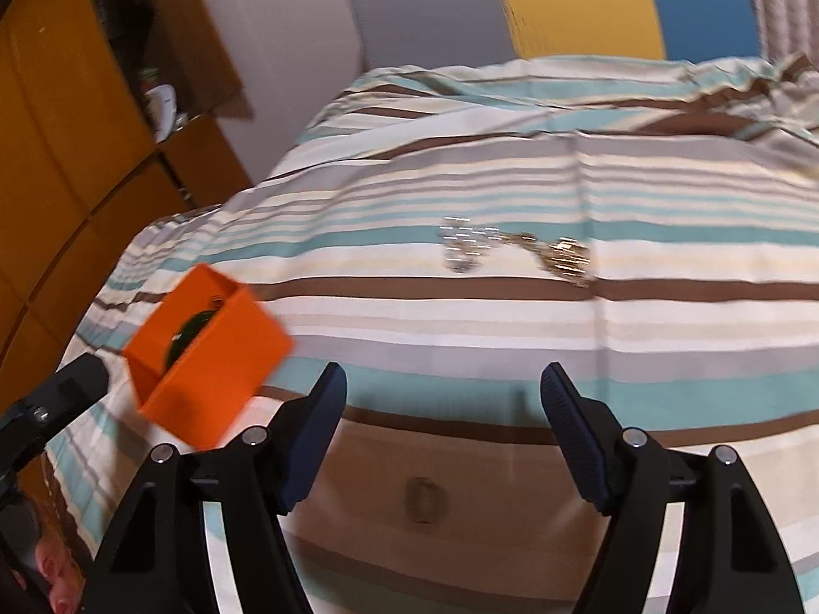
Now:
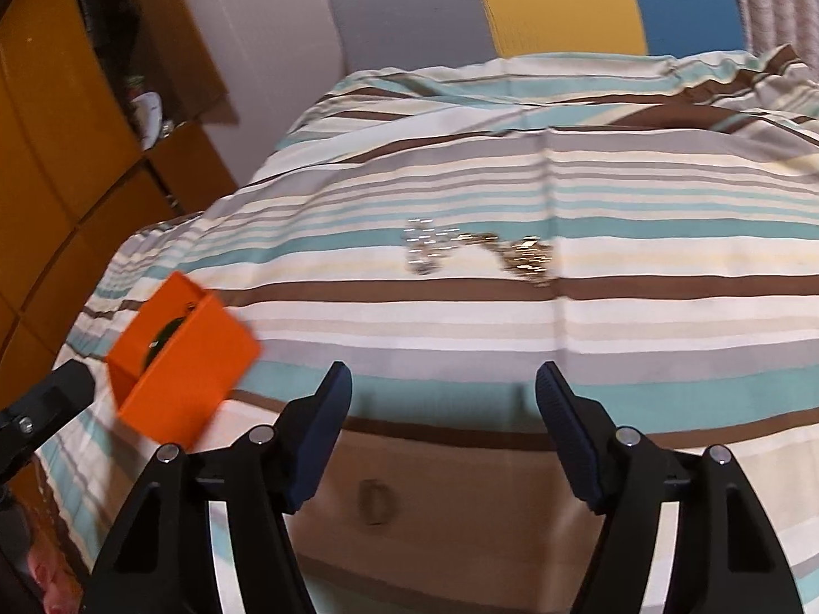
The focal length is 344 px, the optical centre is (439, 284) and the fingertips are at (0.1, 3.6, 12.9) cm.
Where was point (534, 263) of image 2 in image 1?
[572, 264]
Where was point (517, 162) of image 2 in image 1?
[548, 164]
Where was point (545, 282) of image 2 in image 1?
[583, 283]
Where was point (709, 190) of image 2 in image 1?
[733, 198]
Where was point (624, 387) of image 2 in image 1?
[661, 385]
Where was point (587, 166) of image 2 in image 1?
[617, 171]
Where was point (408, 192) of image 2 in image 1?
[440, 190]
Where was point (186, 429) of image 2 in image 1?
[212, 425]
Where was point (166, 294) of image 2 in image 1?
[189, 287]
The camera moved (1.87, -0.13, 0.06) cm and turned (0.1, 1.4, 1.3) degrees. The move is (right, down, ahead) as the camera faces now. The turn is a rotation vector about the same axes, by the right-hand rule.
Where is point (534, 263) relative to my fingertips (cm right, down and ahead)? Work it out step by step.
Match in image 1: (572, 264)
Lens distortion: too large to triangulate
Depth ≈ 20.1 cm
Right of the camera ≈ 5.7 cm
Down from the camera ≈ -1.2 cm
Offset = (right, down, depth) - fingertips = (5.7, -1.2, 20.1) - (0.1, 3.6, 12.9) = (5.6, -4.8, 7.2) cm
Between the fingers? no
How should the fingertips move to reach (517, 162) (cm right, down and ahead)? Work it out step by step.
Match in image 1: (548, 164)
Lens distortion: too large to triangulate
Depth ≈ 27.3 cm
Right of the camera ≈ 6.5 cm
Down from the camera ≈ -10.2 cm
Offset = (right, down, depth) - fingertips = (6.5, -10.2, 27.3) - (0.1, 3.6, 12.9) = (6.4, -13.8, 14.4) cm
Between the fingers? no
